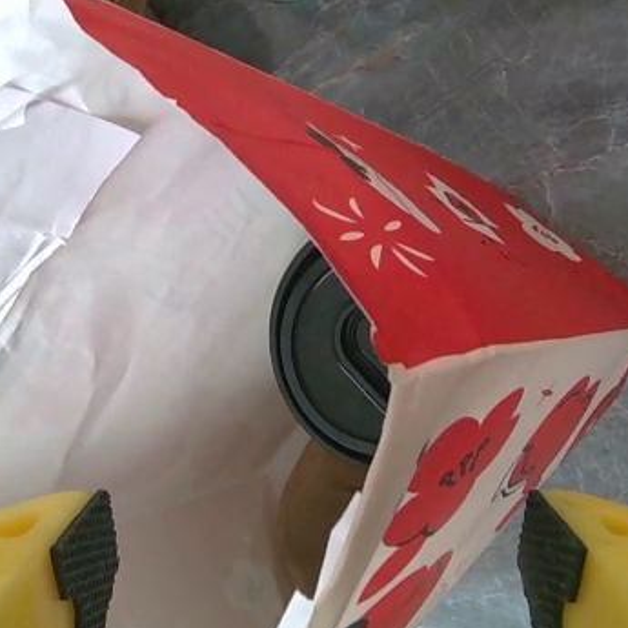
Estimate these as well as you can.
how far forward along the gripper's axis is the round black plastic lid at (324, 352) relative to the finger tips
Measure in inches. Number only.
5.2
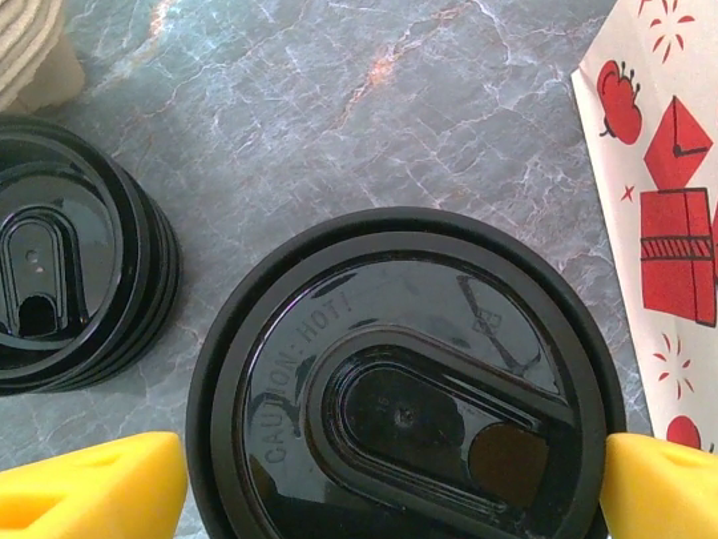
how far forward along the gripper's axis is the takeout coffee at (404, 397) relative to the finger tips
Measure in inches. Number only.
0.4
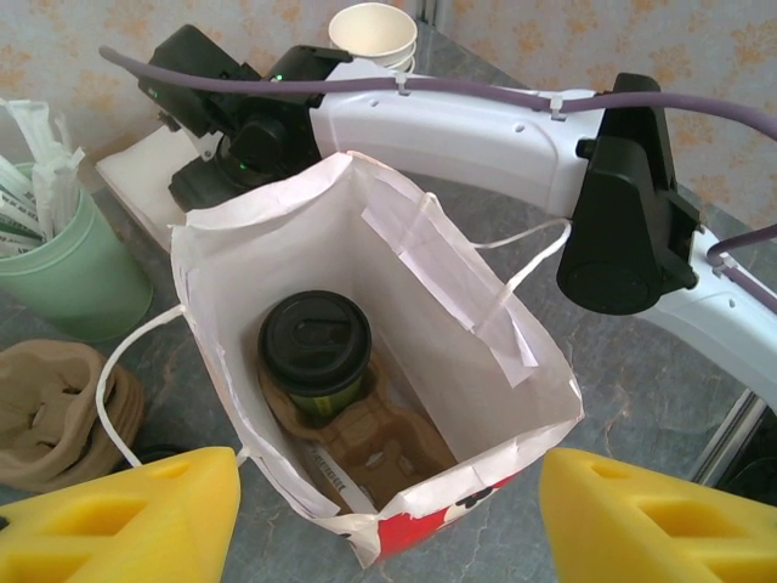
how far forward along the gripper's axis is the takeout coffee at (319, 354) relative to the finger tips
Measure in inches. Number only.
9.1
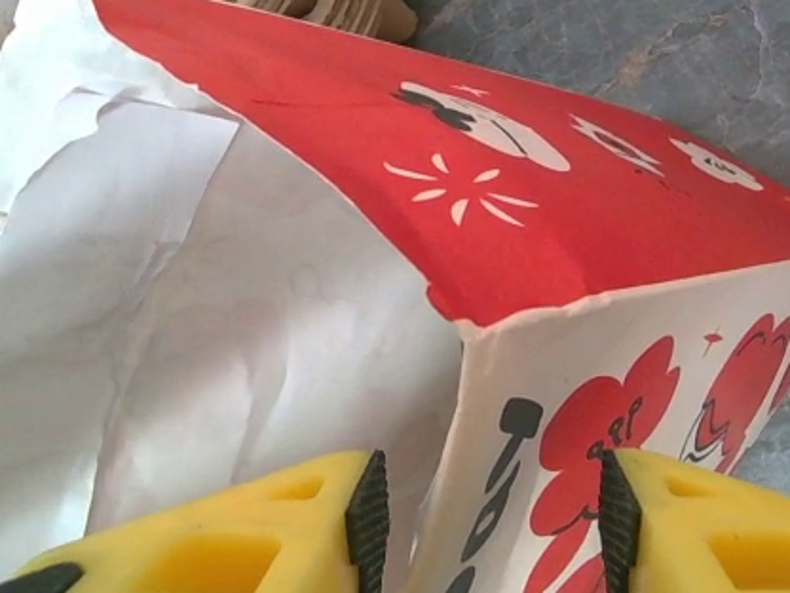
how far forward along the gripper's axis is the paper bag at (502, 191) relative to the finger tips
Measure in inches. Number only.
1.6
